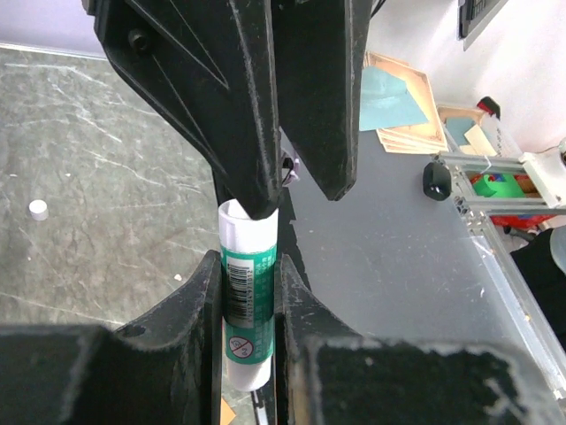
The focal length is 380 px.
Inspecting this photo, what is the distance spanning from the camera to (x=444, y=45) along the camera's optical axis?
1174 mm

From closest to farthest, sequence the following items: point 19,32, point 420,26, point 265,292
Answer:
point 265,292
point 19,32
point 420,26

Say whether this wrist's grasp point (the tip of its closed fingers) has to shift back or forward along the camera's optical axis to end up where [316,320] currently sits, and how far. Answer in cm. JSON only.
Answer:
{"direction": "back", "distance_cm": 6.7}

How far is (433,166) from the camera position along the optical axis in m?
0.802

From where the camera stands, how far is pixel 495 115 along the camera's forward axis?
1.516 metres

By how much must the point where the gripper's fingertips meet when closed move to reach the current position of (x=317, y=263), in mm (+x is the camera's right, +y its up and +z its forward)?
(66, -62, 456)

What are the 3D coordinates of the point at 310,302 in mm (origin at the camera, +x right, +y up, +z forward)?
(7, -22, 95)

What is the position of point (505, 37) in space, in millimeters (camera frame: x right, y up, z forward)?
(731, 574, 1272)

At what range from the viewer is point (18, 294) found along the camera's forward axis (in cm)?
43.2

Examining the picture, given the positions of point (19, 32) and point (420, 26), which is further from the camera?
point (420, 26)

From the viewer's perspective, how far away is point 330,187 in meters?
0.139

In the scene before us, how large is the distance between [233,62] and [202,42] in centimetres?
1.4

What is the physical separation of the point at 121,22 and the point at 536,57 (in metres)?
1.674

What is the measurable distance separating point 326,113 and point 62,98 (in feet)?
2.016

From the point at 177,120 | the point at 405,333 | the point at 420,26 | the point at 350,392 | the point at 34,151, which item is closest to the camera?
the point at 350,392

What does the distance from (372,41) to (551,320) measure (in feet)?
2.703

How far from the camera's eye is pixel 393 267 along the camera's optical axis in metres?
0.659

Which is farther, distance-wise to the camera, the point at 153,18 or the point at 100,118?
the point at 100,118

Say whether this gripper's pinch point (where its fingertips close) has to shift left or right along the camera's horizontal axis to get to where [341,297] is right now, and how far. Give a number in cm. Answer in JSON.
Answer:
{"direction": "right", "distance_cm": 10.1}

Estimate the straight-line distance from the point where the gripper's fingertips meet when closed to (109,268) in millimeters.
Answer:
404

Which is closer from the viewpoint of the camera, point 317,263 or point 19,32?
point 317,263

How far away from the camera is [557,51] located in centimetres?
139.5

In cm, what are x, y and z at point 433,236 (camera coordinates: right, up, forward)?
(28.7, -4.6, 73.5)

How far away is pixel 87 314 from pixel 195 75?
426mm

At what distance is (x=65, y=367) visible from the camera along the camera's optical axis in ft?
0.103

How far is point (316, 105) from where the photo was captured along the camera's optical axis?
136 mm

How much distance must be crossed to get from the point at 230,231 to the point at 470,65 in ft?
4.749
